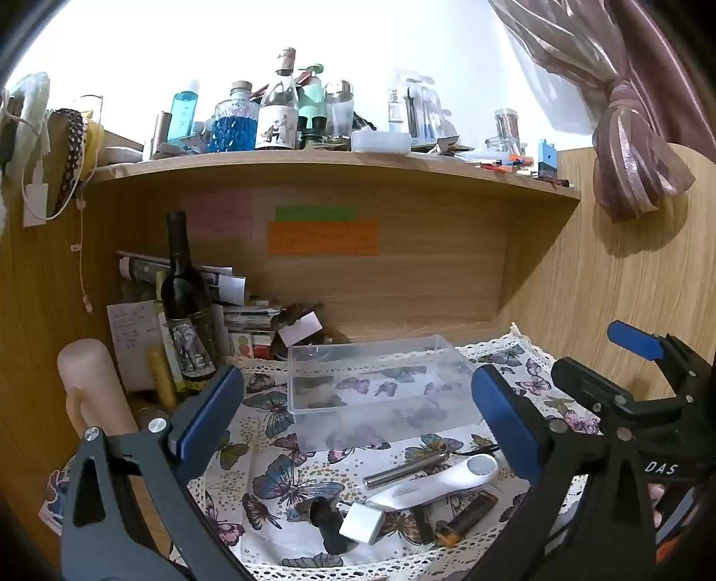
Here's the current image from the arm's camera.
Is the spot at (425, 252) less than 0.93 m from the camera? Answer in JSON.
Answer:
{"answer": true}
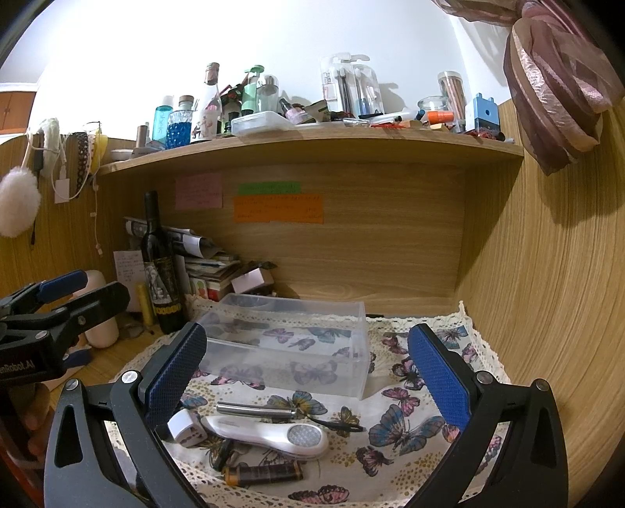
Is the spot at (246, 194) less than 0.7 m from the camera? Answer in JSON.
Answer:
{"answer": true}
